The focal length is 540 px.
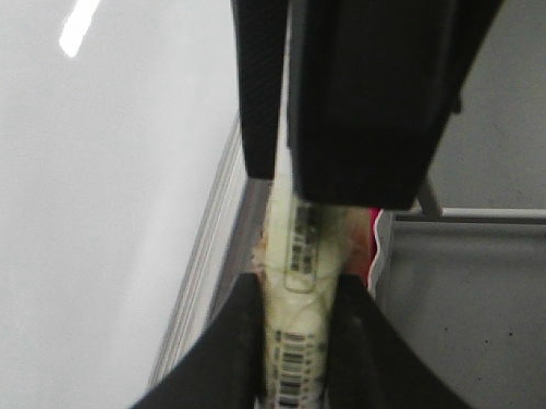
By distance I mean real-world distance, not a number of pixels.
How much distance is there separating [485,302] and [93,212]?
915 mm

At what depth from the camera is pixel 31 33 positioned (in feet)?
0.875

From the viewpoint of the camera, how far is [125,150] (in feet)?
0.906

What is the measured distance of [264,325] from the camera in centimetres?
9.8

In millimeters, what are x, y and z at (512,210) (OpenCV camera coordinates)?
(464, 12, 1029)

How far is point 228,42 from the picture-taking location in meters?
0.333

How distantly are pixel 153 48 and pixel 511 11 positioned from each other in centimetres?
125.7

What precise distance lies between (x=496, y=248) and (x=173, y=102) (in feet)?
2.986

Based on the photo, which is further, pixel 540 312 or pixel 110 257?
pixel 540 312

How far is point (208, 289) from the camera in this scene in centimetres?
28.0

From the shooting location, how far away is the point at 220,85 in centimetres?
32.1

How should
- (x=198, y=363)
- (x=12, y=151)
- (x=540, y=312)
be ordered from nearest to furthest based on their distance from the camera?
(x=198, y=363)
(x=12, y=151)
(x=540, y=312)

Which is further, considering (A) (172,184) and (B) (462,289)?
(B) (462,289)

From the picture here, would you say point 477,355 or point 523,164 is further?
point 523,164

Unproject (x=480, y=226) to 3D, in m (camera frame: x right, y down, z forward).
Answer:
(0.420, 0.045, 1.081)

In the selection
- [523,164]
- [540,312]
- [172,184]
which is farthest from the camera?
[523,164]

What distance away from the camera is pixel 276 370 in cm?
10.0

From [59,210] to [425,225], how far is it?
0.972m

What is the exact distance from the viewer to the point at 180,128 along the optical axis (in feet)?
0.975

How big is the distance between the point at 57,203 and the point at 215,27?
148mm

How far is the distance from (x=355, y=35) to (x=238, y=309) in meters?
0.052

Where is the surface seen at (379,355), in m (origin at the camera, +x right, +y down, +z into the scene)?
(0.016, 0.023, 0.083)

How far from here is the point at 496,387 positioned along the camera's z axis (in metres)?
0.947
